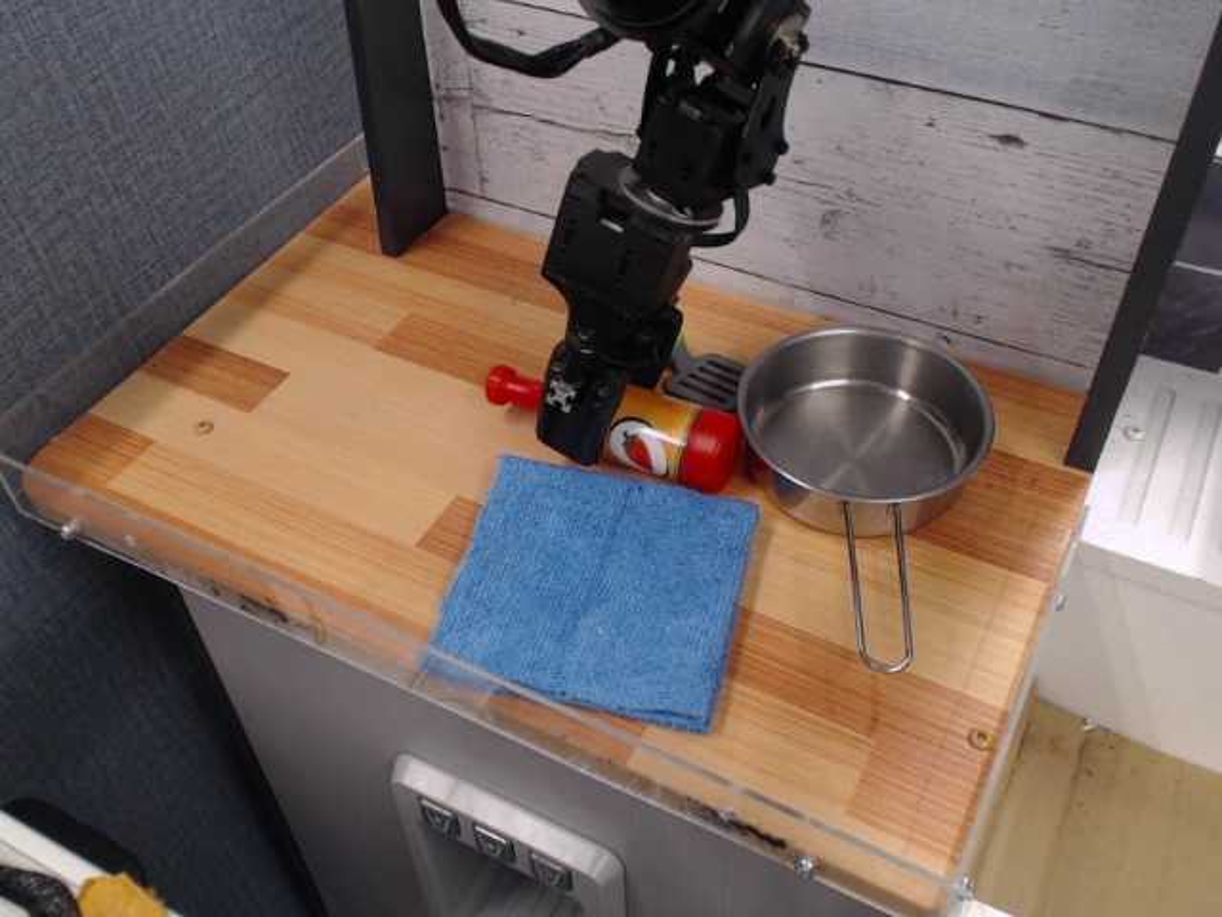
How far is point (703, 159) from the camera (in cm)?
39.9
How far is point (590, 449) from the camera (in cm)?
45.0
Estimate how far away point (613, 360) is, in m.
0.43
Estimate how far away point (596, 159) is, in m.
0.43
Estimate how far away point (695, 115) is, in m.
0.39
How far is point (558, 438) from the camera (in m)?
0.46
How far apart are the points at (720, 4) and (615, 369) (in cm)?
13.3
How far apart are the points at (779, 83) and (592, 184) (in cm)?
7.5
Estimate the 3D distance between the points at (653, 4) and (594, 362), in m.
0.14
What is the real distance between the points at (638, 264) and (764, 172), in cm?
5.6
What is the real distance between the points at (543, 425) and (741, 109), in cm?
13.9
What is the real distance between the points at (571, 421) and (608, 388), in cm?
3.0
